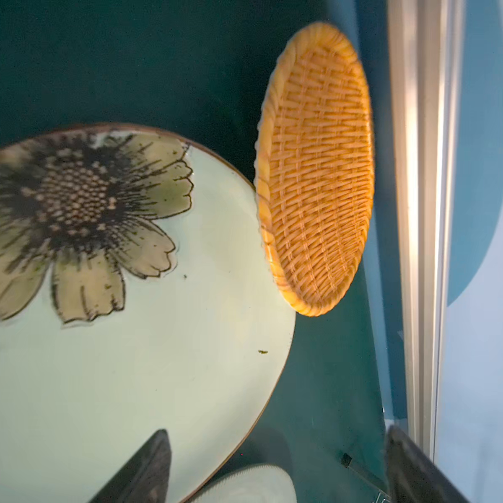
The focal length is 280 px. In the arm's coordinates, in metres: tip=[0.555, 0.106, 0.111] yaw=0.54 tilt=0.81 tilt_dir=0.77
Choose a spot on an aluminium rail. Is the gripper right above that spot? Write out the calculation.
Aluminium rail: at (420, 219)
Where the gripper would land: (153, 344)
Error right in the image ≈ 0.168 m
Error up in the image ≈ 0.056 m
Image right, in the arm's axes = (cos(yaw), sin(yaw)) = (cos(0.54), sin(0.54)) = (0.858, 0.514)
Image up, in the arm's axes = (-sin(yaw), cos(yaw)) = (-0.514, 0.858)
Move = error right × image right + error up × image up = 0.168 × (0.858, 0.514) + 0.056 × (-0.514, 0.858) = (0.115, 0.134) m
Goal = tip + move = (0.555, 0.106) + (0.115, 0.134) = (0.670, 0.240) m
Length of the move = √(0.115² + 0.134²) = 0.177 m
Lined up (within 0.02 m)? 0.177 ≥ 0.02, so no
